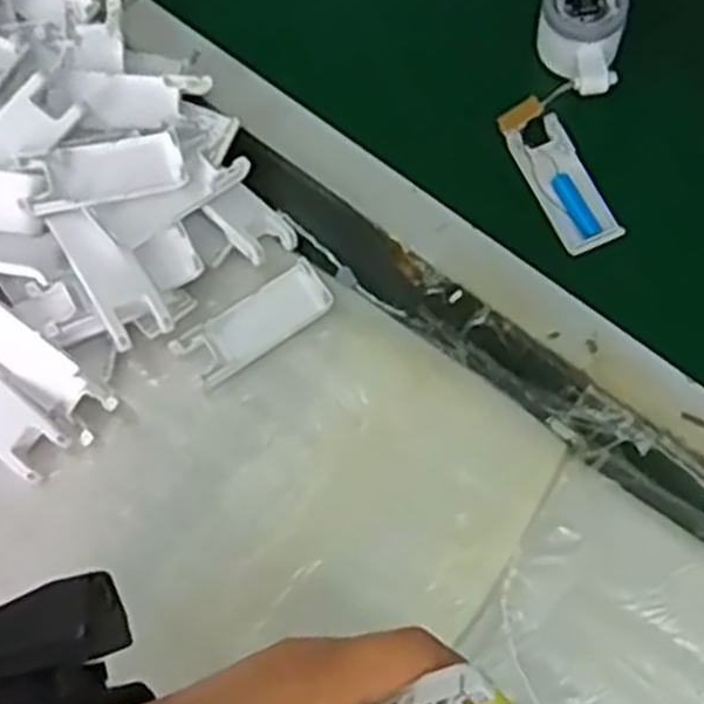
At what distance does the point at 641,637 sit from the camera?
533 millimetres

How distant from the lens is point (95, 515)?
1.943 feet

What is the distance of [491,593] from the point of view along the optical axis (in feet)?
1.788

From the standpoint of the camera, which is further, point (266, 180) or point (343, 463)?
point (266, 180)

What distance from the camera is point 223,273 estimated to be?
626 millimetres

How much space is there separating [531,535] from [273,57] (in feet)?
1.417

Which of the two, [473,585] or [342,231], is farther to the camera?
[342,231]

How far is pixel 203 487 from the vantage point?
58.8 centimetres

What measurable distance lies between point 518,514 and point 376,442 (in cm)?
9.9

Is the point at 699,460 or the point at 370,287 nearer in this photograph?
the point at 699,460

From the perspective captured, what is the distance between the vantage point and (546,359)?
601 millimetres

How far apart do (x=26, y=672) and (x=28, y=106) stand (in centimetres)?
42.7

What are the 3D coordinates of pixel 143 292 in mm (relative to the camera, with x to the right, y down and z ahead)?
(-130, -37, 603)

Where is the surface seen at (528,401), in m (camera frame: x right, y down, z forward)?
(0.114, 0.032, 0.591)

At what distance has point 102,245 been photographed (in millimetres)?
602

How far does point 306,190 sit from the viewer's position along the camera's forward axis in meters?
0.649

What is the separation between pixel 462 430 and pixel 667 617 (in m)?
0.168

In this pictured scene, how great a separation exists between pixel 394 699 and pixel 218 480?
1.044ft

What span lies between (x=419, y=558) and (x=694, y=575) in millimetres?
168

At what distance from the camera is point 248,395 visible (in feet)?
1.978

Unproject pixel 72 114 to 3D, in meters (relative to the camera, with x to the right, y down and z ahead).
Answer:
(-0.179, -0.152, 0.629)
